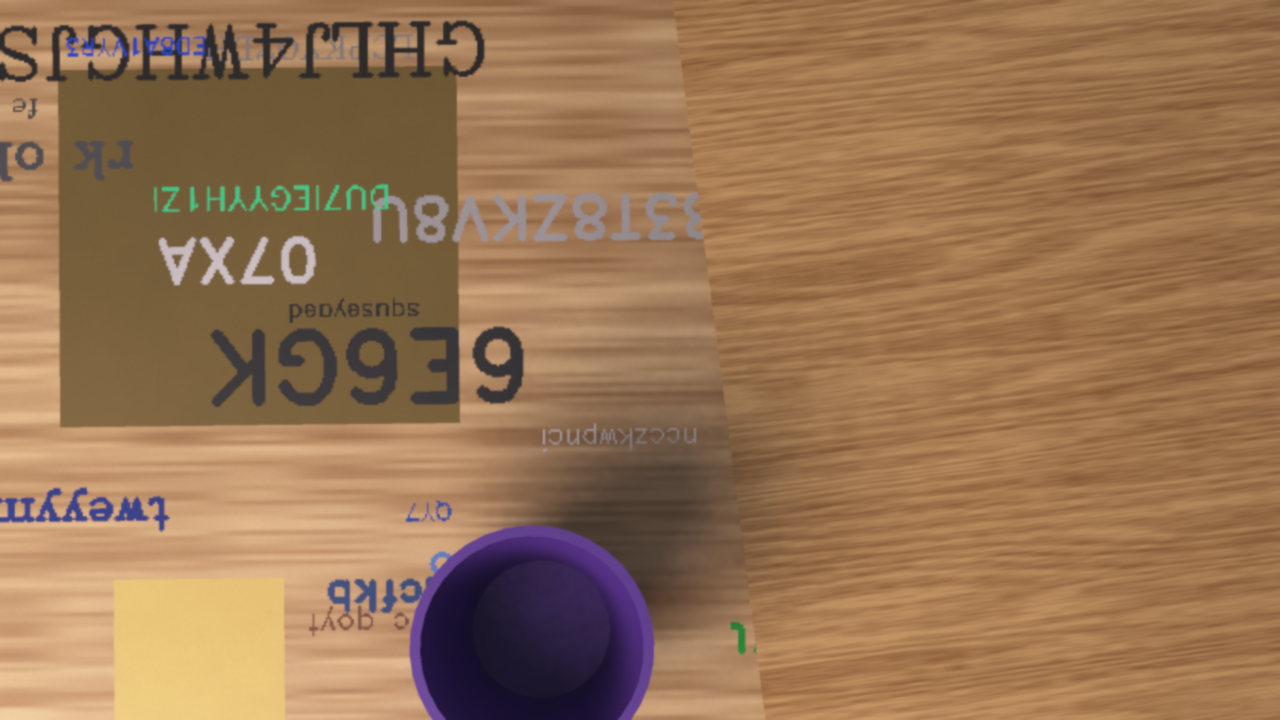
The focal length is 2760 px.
Question: Distance of the cup @ (531, 631) from the lens?
A: 19.4 centimeters B: 9.2 centimeters C: 40.7 centimeters D: 85.4 centimeters
Answer: D

Question: Please estimate how far the spot at (538, 571) lies from the cup @ (531, 631).
A: 8.5 centimeters B: 1.9 centimeters C: 4.0 centimeters D: 18.2 centimeters
Answer: B

Question: Is the spot at (1178, 27) more distant from the camera than 47 centimeters?
A: Yes B: No
Answer: A

